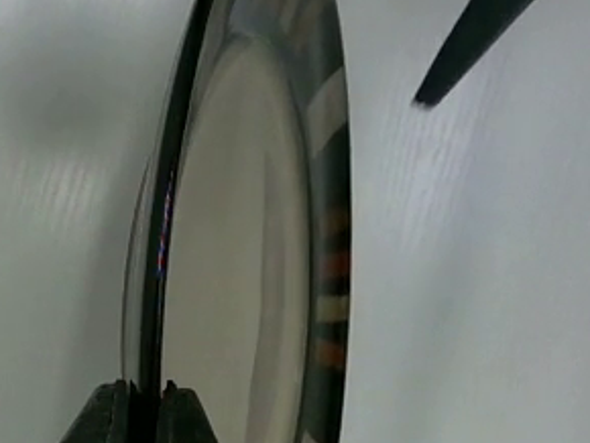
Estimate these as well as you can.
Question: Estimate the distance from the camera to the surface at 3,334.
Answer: About 31.1 cm from the camera.

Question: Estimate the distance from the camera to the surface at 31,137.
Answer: About 31.7 cm from the camera.

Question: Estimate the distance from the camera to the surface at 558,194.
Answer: About 38.5 cm from the camera.

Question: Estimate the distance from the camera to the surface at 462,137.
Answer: About 37.2 cm from the camera.

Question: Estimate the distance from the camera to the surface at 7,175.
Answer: About 31.4 cm from the camera.

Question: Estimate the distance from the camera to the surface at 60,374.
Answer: About 31.8 cm from the camera.

